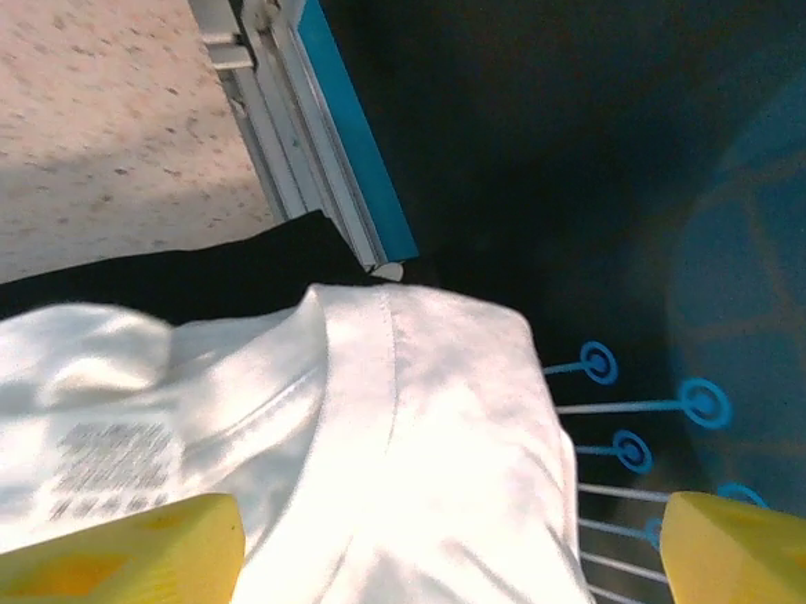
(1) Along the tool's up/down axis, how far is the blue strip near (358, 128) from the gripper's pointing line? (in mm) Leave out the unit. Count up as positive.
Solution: +37
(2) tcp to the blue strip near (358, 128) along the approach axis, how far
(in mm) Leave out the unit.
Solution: 234
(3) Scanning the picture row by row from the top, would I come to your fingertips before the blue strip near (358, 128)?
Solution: no
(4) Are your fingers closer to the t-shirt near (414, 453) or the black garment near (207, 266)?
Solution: t-shirt
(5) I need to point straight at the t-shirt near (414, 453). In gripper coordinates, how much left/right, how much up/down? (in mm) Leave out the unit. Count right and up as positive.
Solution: [-10, -33]
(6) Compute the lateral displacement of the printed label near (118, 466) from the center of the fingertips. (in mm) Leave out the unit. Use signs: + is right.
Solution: -79
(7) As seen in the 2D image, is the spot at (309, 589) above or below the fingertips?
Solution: below
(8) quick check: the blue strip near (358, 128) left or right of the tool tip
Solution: left
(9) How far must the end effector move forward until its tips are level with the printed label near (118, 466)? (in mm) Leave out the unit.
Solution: 30
